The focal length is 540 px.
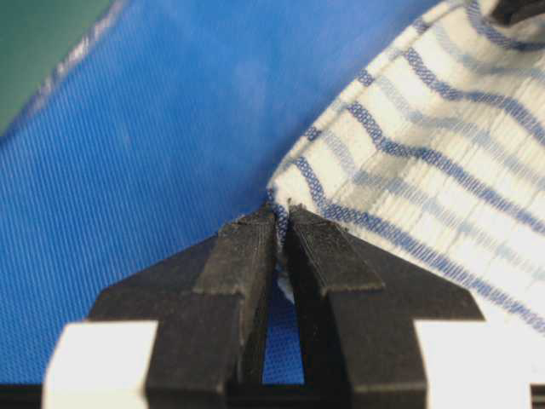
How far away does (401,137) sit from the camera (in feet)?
0.578

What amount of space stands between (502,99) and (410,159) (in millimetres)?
36

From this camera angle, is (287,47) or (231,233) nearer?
(231,233)

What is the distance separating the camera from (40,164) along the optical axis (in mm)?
167

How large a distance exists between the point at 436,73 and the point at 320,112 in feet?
0.137

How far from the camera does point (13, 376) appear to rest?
0.151 m

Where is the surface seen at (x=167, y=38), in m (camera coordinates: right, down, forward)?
(-0.032, -0.055, 0.182)

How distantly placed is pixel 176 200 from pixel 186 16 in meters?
0.064

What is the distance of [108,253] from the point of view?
0.161 m

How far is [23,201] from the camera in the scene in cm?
16.3

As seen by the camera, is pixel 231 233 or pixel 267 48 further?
pixel 267 48

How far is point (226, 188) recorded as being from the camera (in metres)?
0.169

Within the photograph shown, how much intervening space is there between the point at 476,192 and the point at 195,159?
89mm

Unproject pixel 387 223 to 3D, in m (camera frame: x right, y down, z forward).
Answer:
(0.038, 0.007, 0.166)

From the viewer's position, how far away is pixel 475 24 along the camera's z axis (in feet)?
0.602

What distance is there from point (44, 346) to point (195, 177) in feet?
0.216

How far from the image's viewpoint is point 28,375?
15.1cm

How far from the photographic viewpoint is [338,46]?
18.1 centimetres

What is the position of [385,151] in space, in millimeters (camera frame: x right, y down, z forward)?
(40, -16, 176)

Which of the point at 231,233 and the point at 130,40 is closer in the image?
the point at 231,233

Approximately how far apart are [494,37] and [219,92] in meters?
0.095
